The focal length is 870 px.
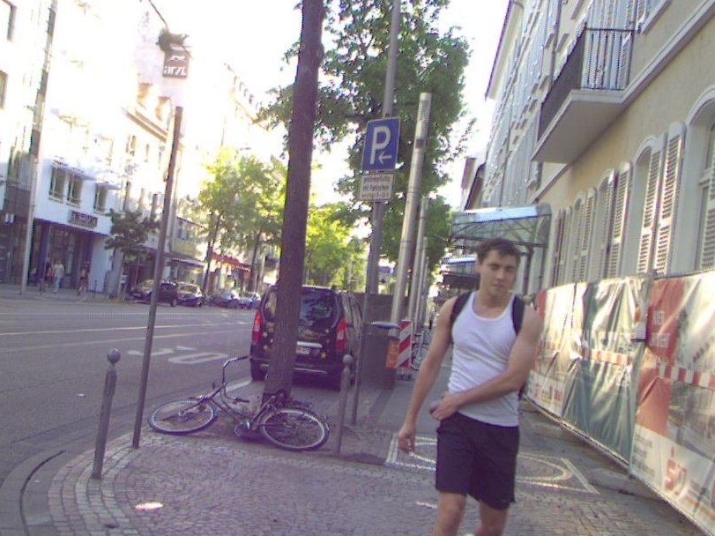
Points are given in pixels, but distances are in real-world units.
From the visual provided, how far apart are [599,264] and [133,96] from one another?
5148 cm

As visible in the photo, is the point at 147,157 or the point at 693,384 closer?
the point at 693,384

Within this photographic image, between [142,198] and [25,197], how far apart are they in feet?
58.1

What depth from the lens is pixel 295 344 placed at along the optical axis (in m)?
9.46

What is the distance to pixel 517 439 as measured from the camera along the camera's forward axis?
14.3ft

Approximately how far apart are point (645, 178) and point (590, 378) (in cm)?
356

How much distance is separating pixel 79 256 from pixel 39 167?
11389 millimetres

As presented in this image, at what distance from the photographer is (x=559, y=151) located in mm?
18005

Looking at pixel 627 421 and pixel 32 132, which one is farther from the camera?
pixel 32 132

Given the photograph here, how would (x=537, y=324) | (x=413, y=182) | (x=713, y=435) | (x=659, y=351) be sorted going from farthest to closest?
1. (x=413, y=182)
2. (x=659, y=351)
3. (x=713, y=435)
4. (x=537, y=324)

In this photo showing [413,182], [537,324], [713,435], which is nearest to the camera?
[537,324]

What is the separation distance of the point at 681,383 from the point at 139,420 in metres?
5.25

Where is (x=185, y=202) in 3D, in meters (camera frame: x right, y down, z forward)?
(-14.23, -5.24, 70.56)

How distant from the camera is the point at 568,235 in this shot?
18.5m

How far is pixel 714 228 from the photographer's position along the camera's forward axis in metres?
9.08

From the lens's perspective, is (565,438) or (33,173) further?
(33,173)

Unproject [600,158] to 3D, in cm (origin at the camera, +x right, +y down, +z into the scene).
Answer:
(411, -183, 1611)

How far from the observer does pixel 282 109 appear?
26286 millimetres

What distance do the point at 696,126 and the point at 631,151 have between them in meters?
3.12

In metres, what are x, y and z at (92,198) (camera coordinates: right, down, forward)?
(-16.00, -4.02, 50.66)

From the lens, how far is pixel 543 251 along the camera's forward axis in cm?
2452

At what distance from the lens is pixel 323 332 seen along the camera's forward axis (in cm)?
1526

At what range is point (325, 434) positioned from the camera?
8.64 metres
